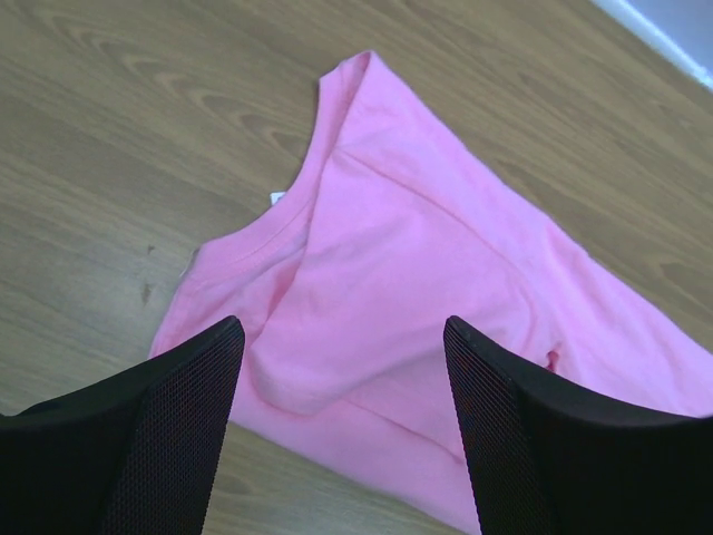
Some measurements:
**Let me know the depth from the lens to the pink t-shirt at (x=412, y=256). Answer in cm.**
30 cm.

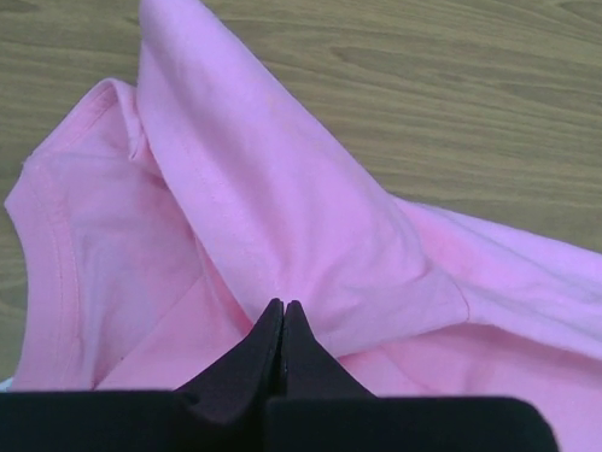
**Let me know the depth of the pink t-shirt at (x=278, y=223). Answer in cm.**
21 cm.

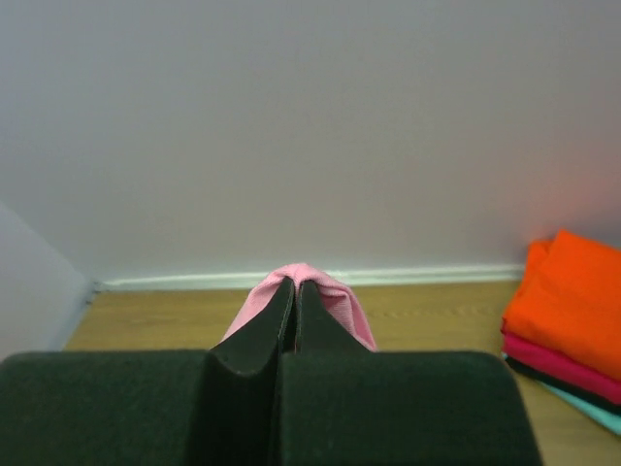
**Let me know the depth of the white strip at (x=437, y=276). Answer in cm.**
68 cm.

